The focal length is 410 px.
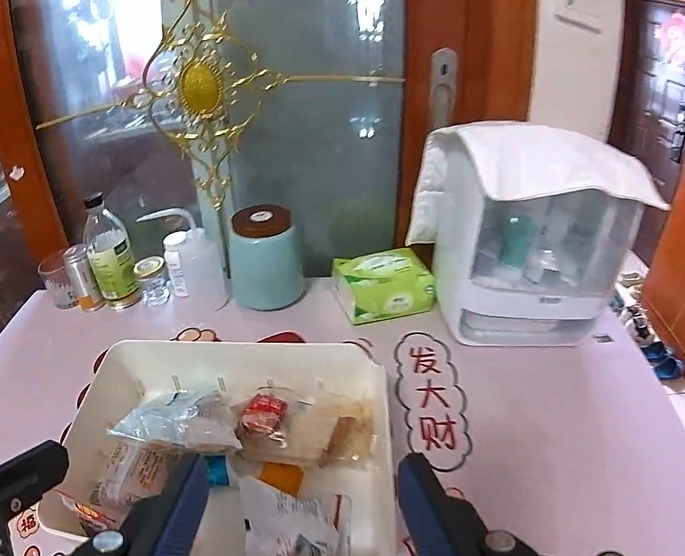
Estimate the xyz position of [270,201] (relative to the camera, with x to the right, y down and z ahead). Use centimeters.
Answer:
(-11.6, -12.8, 66.2)

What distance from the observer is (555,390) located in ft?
1.629

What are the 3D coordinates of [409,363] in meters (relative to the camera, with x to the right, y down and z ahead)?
(0.091, 0.112, 0.534)

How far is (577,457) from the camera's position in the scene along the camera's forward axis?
0.407 meters

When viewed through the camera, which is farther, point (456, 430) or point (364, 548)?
point (456, 430)

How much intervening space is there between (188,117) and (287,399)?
43.9 centimetres

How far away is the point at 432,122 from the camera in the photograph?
1.922 feet

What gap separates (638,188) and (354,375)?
43.8cm

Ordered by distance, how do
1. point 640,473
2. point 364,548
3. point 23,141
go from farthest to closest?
point 23,141, point 640,473, point 364,548

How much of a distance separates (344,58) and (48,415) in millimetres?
653

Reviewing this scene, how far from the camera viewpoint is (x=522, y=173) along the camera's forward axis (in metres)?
0.412

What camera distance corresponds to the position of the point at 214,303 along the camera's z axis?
62.0 centimetres

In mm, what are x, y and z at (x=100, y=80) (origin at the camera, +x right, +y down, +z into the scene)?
(-359, -331, 509)

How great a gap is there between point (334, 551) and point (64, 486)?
0.266 metres

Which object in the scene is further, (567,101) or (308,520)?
(567,101)

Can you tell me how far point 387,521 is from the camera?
0.282 metres

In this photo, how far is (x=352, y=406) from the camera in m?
0.426

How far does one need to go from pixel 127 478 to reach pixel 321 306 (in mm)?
386

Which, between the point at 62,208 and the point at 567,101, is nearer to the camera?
the point at 567,101

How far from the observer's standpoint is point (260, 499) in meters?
0.310

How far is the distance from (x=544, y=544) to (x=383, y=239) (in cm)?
53.5

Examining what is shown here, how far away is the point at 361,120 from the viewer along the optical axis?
594 millimetres

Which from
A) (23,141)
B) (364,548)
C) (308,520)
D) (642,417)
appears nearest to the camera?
(308,520)
